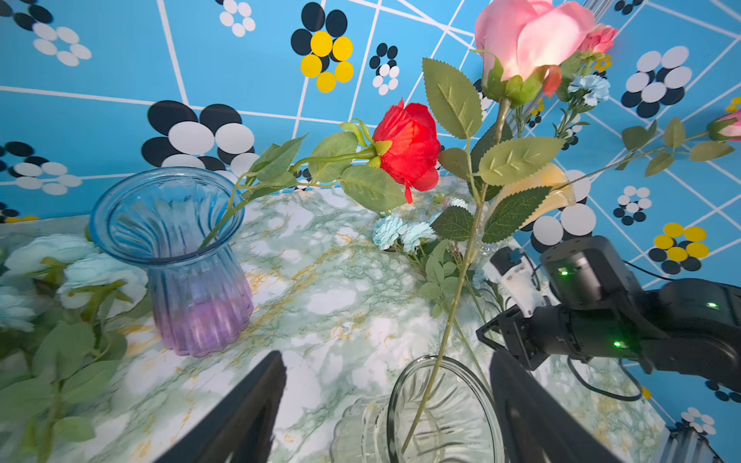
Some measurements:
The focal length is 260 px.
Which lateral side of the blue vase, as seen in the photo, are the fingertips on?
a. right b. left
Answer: a. right
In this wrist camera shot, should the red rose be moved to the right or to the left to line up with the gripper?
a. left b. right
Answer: a. left
